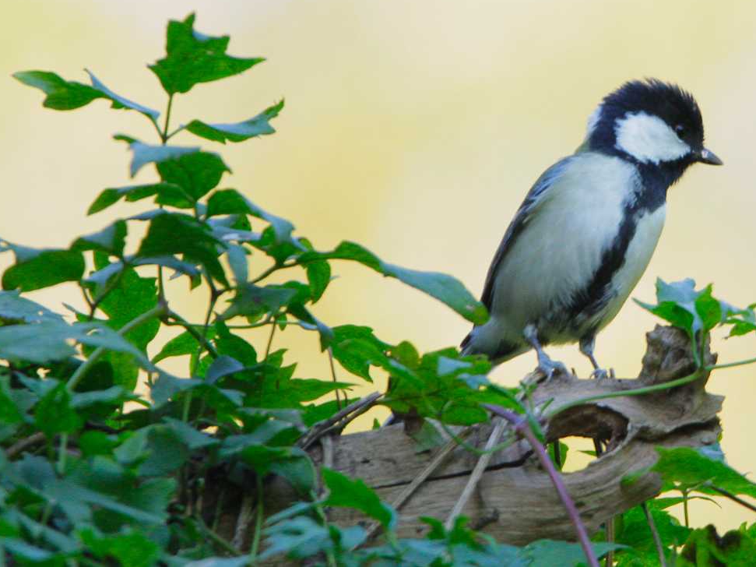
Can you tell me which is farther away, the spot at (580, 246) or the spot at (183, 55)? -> spot at (580, 246)
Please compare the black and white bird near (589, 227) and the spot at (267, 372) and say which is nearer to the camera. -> spot at (267, 372)
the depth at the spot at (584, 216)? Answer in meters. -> 0.580
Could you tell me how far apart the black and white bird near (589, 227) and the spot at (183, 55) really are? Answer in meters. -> 0.236
